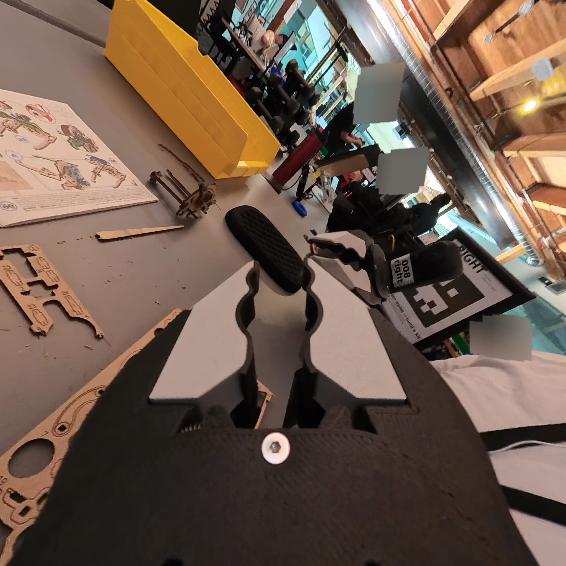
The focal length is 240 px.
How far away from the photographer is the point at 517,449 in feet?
0.74

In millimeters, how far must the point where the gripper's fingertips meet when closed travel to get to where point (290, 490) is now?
121

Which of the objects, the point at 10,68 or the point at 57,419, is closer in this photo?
the point at 57,419

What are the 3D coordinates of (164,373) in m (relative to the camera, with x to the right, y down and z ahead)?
(-0.035, 0.027, 0.070)

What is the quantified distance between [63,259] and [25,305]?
4.7 cm

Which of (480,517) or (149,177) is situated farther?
(149,177)

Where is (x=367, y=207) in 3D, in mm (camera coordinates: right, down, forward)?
(682, -605, 1916)

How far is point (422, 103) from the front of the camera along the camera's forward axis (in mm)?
5000

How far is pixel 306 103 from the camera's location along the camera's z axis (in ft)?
3.30

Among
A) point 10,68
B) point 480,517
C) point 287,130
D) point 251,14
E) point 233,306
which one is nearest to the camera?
point 480,517

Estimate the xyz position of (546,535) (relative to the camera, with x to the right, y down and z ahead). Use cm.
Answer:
(19.1, 18.3, 17.2)

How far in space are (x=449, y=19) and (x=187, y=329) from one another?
19.227ft

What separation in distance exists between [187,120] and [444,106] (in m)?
6.20

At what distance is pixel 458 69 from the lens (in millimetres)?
4503

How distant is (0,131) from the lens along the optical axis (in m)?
0.20

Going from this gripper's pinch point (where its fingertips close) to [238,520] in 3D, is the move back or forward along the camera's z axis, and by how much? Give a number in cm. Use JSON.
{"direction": "back", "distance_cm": 11.2}

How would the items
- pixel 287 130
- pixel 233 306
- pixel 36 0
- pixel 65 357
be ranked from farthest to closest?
pixel 287 130
pixel 36 0
pixel 65 357
pixel 233 306

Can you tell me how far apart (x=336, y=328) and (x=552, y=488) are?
0.890 ft

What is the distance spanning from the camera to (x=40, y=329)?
149 mm

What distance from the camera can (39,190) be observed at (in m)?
0.20

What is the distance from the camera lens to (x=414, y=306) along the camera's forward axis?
2.233 feet

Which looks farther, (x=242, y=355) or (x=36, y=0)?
(x=36, y=0)

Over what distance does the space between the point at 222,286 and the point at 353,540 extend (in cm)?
8.9

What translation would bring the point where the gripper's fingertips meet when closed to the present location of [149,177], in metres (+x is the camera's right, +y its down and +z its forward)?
(-0.175, -0.123, 0.158)

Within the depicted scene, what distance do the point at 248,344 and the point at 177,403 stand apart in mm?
26

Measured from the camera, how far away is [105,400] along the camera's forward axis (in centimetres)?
6.3

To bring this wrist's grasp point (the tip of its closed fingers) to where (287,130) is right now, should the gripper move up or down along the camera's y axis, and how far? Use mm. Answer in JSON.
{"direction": "up", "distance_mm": 706}
